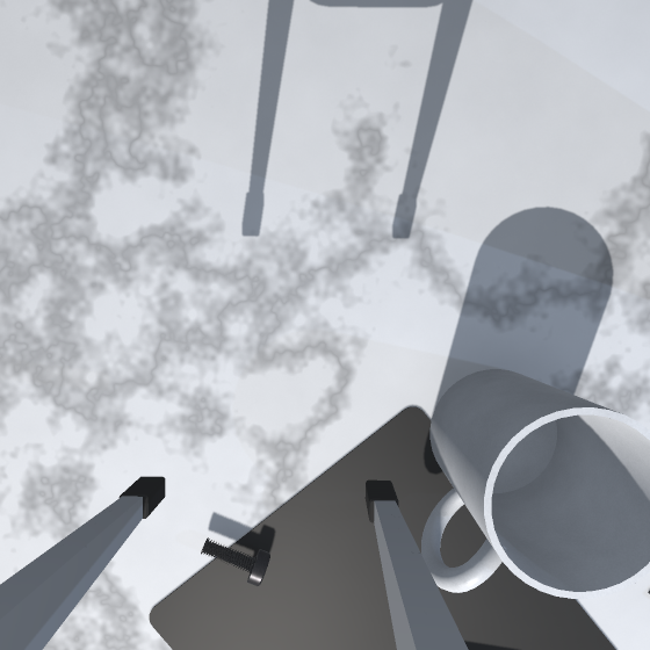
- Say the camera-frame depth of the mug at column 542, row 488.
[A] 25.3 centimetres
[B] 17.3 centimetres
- [A] 25.3 centimetres
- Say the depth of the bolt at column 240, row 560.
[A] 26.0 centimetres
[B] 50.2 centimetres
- [A] 26.0 centimetres
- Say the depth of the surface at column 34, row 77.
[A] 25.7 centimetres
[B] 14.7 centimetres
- [A] 25.7 centimetres
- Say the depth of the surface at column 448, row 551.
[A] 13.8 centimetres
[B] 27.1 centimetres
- [B] 27.1 centimetres
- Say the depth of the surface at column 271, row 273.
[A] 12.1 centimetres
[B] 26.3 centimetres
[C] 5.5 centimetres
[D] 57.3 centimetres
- [B] 26.3 centimetres
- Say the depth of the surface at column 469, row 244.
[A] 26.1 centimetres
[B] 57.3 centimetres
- [A] 26.1 centimetres
